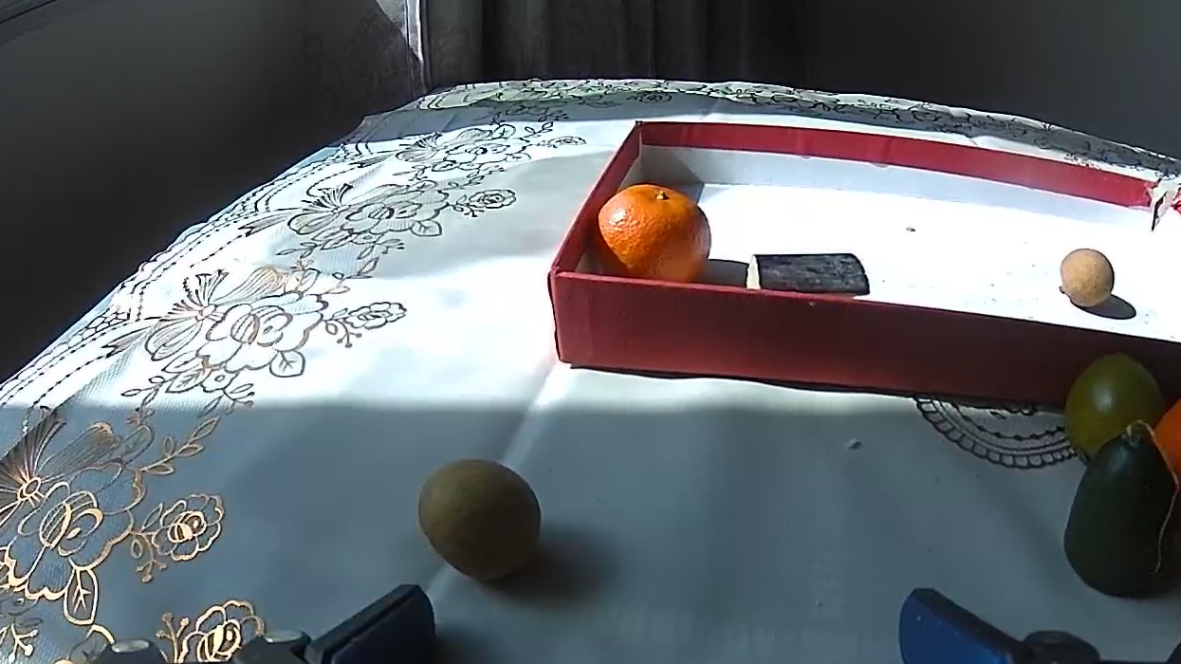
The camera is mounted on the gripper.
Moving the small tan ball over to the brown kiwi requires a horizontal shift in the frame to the left.
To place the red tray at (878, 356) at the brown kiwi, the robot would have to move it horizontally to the left in the image.
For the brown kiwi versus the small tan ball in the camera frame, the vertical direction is down.
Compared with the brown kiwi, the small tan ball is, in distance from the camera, farther.
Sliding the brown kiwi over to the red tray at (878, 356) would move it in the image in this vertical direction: up.
